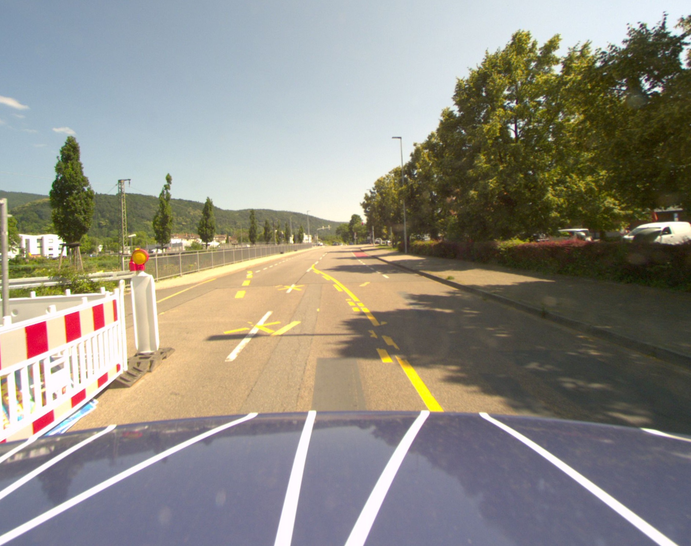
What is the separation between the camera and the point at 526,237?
18926 millimetres

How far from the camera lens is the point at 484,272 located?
1380cm

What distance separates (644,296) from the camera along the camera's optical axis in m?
7.95

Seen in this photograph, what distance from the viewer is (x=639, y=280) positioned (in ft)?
27.1

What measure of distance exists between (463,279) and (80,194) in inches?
587

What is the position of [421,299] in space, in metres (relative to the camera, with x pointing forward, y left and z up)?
(9.40, -1.99, -0.69)

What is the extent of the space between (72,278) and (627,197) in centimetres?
1542

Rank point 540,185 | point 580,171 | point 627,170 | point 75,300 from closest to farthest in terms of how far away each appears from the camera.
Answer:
point 627,170
point 75,300
point 540,185
point 580,171

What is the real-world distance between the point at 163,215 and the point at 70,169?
7.62 m

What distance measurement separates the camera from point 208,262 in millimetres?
20958

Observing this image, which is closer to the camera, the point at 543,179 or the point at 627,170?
the point at 627,170

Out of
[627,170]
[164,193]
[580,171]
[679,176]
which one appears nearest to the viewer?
[679,176]

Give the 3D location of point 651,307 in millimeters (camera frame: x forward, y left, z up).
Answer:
(7154, -5835, -616)

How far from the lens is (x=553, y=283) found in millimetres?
10429

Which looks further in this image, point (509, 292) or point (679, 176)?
point (509, 292)

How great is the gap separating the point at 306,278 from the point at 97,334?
11.8 m

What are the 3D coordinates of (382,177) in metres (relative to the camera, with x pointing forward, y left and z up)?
(45.90, -4.91, 13.25)

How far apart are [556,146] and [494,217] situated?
4.31 metres

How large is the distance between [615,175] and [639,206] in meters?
0.84

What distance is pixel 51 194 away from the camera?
11.5 m

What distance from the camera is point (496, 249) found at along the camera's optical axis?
46.5 feet

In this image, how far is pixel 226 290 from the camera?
1232 cm

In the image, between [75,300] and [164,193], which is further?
[164,193]
